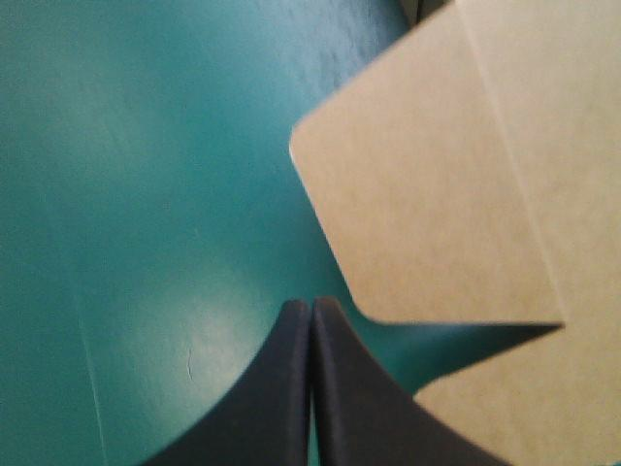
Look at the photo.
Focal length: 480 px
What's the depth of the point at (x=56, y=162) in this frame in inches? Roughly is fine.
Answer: 13 inches from the camera.
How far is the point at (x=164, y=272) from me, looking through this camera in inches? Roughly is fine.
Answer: Estimated at 13 inches.
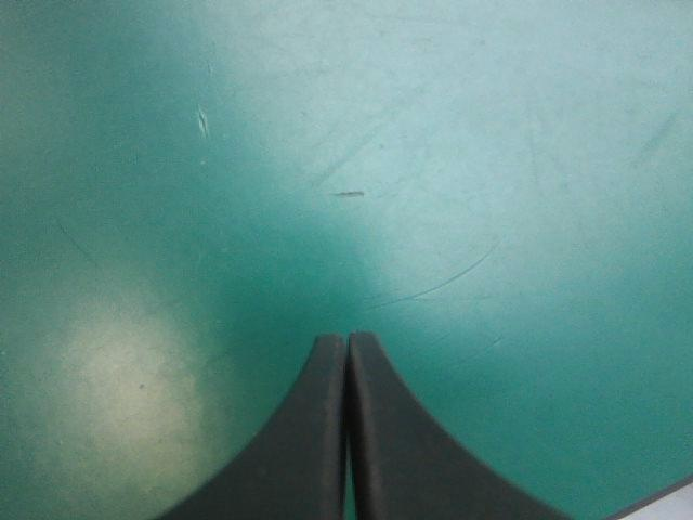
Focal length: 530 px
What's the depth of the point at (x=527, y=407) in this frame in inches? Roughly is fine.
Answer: 7 inches from the camera.
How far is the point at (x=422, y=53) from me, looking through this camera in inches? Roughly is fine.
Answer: Estimated at 7 inches.
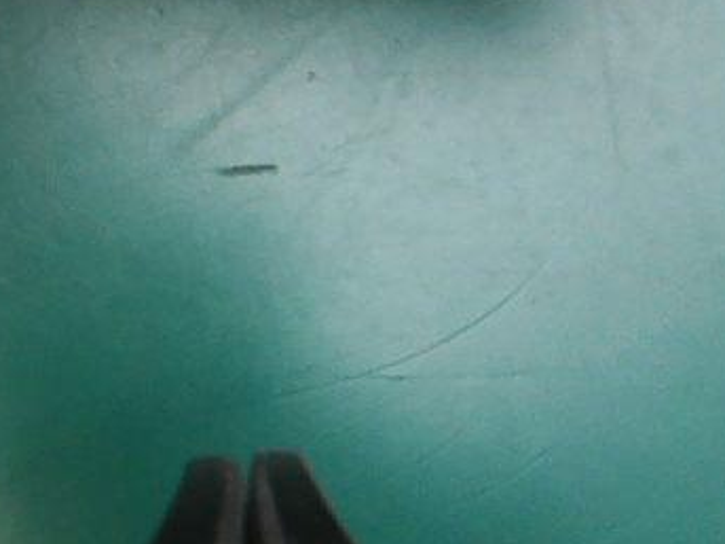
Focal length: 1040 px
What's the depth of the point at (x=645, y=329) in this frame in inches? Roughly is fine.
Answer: 7 inches from the camera.
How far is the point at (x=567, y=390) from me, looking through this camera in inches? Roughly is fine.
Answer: Estimated at 7 inches.
